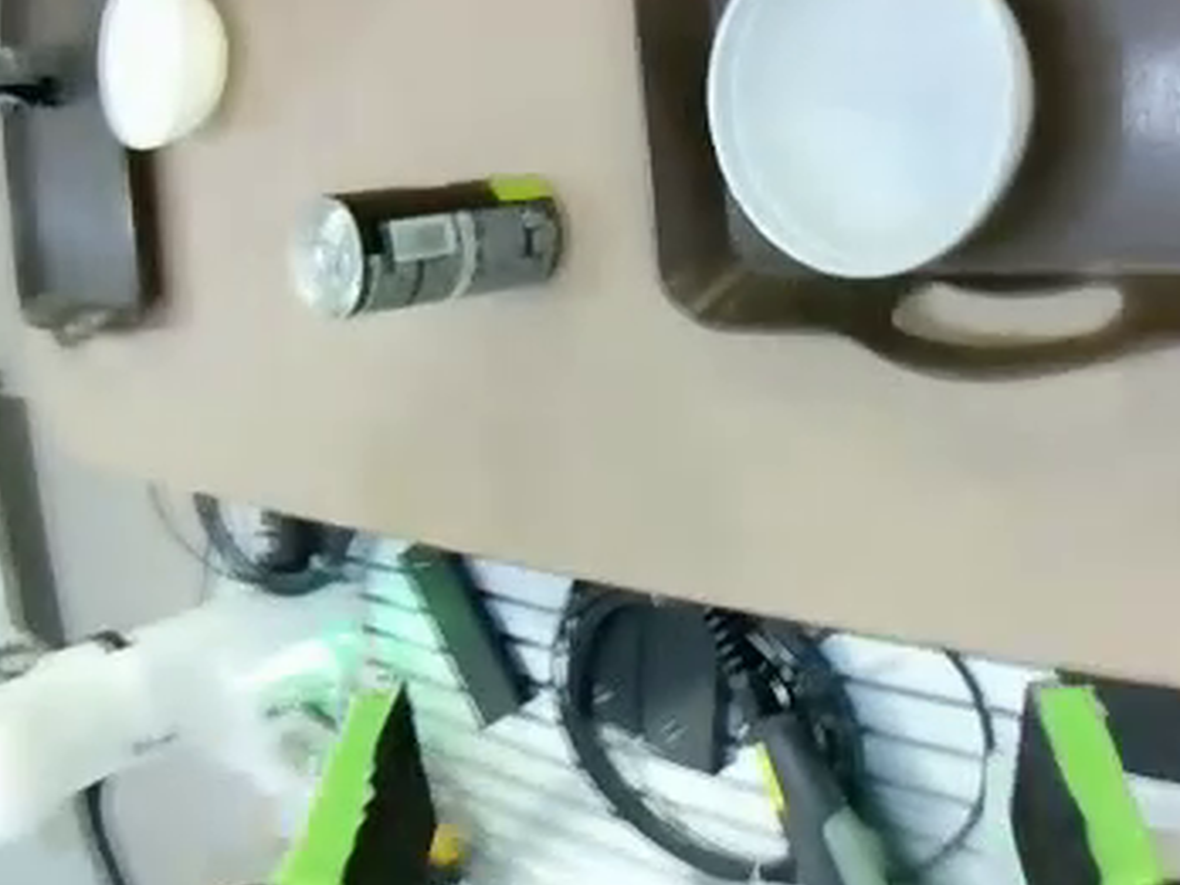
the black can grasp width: 2 in
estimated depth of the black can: 19 in
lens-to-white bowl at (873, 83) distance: 16 in
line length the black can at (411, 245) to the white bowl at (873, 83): 8 in
